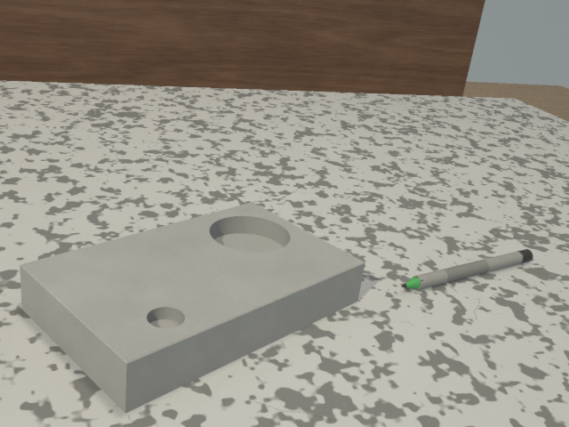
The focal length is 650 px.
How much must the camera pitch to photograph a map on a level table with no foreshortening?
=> 66°
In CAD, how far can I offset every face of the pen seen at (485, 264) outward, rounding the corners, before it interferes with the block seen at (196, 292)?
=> 3 cm
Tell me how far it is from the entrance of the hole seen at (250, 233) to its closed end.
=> 1 cm
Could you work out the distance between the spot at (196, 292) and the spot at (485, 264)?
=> 17 cm
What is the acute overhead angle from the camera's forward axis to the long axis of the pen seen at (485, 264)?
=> 55°
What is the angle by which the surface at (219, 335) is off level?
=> 90°
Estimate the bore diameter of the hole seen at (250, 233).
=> 4 cm
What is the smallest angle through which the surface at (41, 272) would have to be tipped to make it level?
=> 0°
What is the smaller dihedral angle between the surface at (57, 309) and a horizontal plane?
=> 90°
